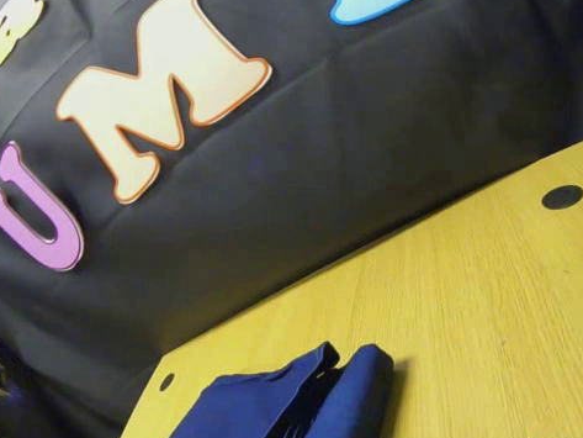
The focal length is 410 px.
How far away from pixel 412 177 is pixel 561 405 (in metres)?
0.43

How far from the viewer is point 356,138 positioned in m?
0.56

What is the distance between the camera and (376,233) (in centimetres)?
63.8

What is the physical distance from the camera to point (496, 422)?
231 millimetres

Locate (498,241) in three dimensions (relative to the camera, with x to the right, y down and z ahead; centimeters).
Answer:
(24.4, 2.5, 42.6)

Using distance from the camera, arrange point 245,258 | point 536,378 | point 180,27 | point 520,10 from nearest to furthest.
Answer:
point 536,378 → point 520,10 → point 180,27 → point 245,258

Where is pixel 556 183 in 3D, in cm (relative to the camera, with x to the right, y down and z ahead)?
(34.4, -6.9, 44.5)

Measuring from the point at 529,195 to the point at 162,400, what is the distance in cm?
79.7

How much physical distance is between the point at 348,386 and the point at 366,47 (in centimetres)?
47.3

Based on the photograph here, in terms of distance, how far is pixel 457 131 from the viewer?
1.737 feet

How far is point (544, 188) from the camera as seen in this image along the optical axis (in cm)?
45.6

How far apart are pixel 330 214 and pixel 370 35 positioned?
31.5 cm

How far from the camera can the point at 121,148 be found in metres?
0.65

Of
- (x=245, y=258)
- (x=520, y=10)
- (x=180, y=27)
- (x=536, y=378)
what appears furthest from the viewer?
(x=245, y=258)

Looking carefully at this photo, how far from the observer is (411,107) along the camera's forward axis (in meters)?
0.53

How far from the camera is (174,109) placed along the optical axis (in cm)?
59.8

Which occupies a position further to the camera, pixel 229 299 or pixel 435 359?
pixel 229 299

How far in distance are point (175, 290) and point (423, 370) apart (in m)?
0.58

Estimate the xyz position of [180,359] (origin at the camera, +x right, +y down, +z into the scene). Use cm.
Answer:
(-26.9, 33.4, 82.6)

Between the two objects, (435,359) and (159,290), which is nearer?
(435,359)

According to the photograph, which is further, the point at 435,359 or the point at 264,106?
the point at 264,106

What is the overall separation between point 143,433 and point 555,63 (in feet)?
3.35

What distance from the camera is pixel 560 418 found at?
0.637 feet
